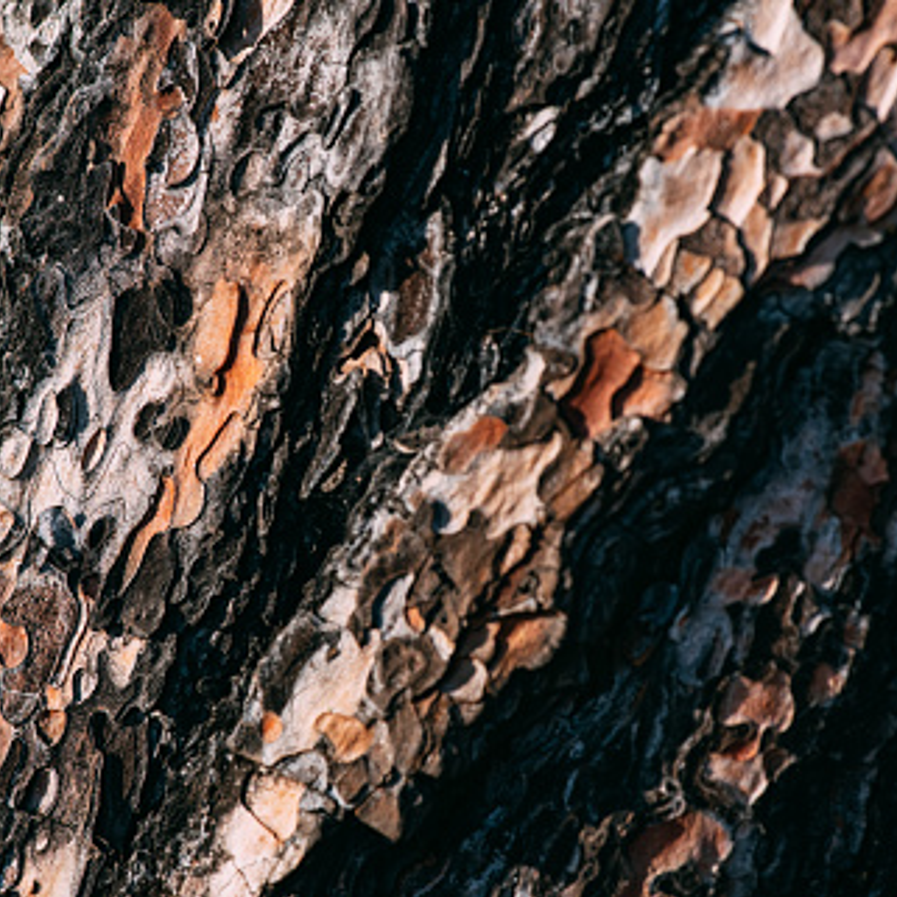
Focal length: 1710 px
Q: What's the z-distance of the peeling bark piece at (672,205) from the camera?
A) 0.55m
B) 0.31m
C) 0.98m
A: A)
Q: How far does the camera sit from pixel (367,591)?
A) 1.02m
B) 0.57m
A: B)
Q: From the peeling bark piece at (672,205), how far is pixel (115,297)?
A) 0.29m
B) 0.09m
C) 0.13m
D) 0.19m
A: D)
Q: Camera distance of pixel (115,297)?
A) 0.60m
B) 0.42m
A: A)
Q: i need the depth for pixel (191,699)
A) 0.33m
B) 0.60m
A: B)
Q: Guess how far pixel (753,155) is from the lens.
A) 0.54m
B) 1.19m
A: A)
